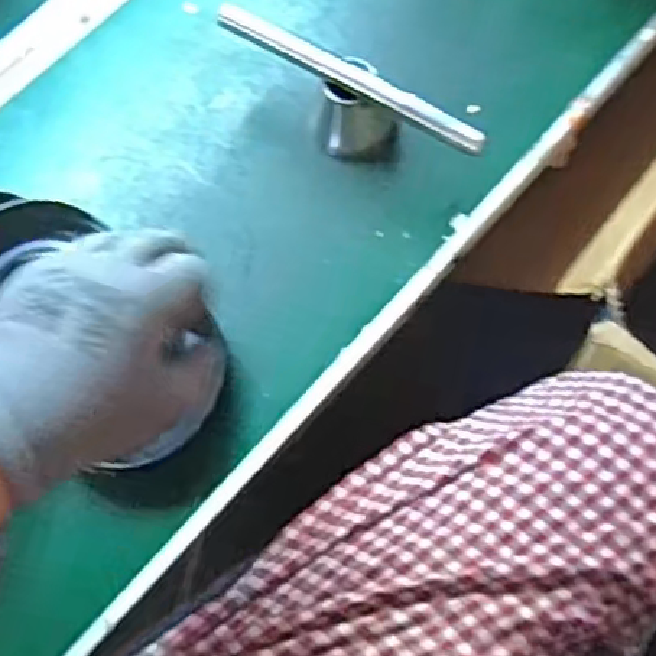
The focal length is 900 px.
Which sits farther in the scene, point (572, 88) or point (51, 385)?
point (572, 88)

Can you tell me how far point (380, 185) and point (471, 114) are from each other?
0.280 feet

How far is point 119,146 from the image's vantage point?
64.9 cm

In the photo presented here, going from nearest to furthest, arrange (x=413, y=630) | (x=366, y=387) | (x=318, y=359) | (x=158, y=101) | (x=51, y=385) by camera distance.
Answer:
1. (x=51, y=385)
2. (x=413, y=630)
3. (x=318, y=359)
4. (x=158, y=101)
5. (x=366, y=387)

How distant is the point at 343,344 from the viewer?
591 mm

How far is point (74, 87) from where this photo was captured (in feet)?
2.194

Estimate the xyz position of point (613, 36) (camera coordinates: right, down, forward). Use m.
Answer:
(0.213, -0.218, 0.656)

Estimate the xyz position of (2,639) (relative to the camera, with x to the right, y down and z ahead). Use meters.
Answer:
(-0.196, 0.186, 0.563)

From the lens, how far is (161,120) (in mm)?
654

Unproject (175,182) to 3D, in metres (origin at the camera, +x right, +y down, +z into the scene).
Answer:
(-0.109, -0.105, 0.639)

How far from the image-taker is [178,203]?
0.634 metres

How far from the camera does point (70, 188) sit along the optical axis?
640 mm

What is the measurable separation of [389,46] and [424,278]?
19.6cm

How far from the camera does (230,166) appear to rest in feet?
2.106

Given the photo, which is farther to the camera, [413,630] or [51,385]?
[413,630]

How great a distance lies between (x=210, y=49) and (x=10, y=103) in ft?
0.512

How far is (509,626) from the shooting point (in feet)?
1.424

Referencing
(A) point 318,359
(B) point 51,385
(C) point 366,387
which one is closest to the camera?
(B) point 51,385

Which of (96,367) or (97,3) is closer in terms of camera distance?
(96,367)

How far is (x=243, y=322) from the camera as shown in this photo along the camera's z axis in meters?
0.604

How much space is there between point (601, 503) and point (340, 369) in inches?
7.43

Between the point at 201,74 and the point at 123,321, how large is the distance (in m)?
0.346

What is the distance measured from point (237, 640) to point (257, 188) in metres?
0.310
